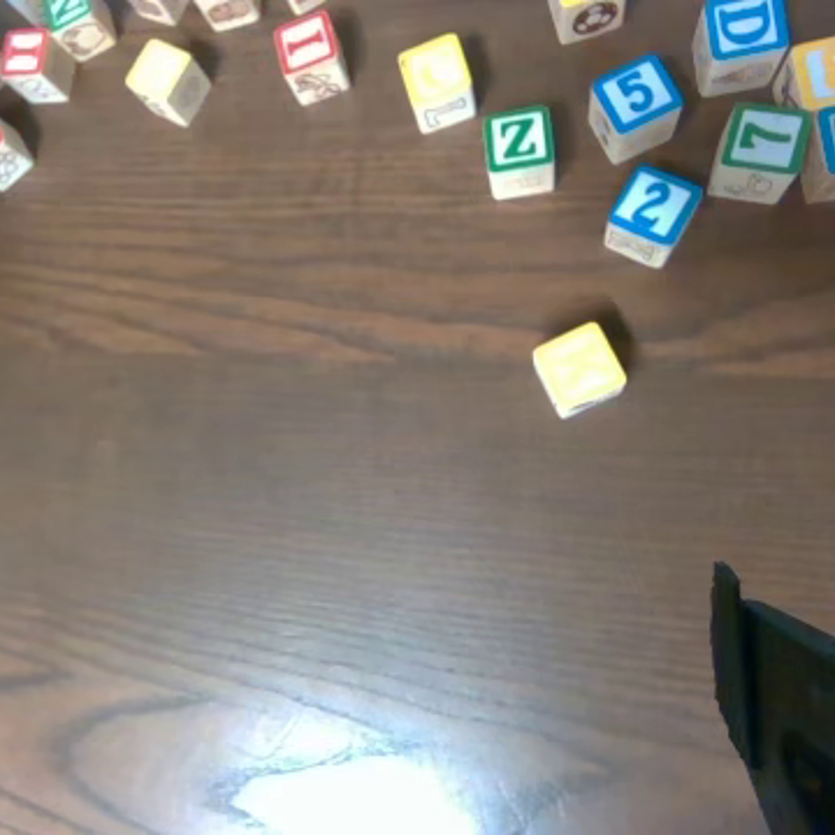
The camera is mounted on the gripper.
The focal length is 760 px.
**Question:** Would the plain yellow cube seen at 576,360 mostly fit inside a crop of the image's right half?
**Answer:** Yes.

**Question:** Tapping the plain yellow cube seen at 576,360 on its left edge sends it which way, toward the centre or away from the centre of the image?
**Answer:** Away from the centre.

